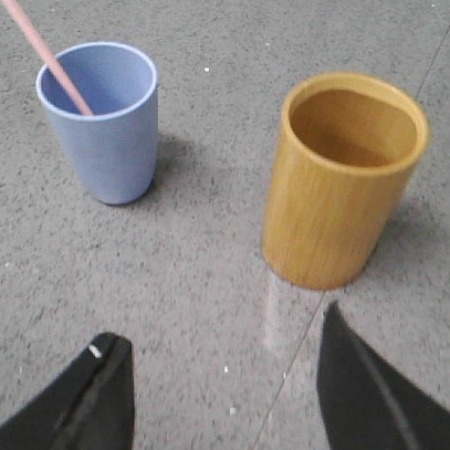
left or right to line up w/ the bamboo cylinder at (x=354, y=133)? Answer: Right
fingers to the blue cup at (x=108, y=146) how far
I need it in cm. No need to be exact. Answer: Around 27 centimeters
